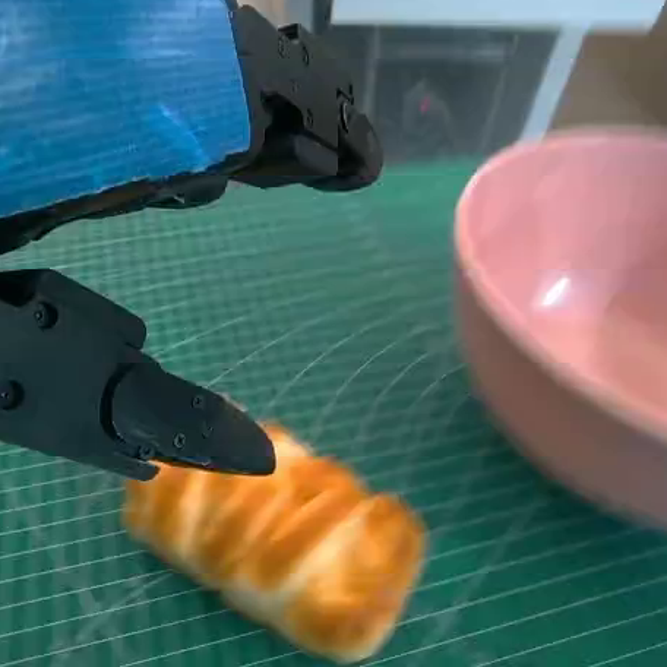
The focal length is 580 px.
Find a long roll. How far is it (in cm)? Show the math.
Position in the image: (281, 543)
Opposite edges: (230, 606), (321, 457)
Apparent span = sqrt((321 - 230)^2 + (606 - 457)^2) = 175 px
Real span: about 6.0 cm
Distance = focal length * real span / apparent span = 580 * 6.0 / 175 = 19.9 cm
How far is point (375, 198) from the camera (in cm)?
39.6
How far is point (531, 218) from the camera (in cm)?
26.4
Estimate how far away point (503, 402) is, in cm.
20.4
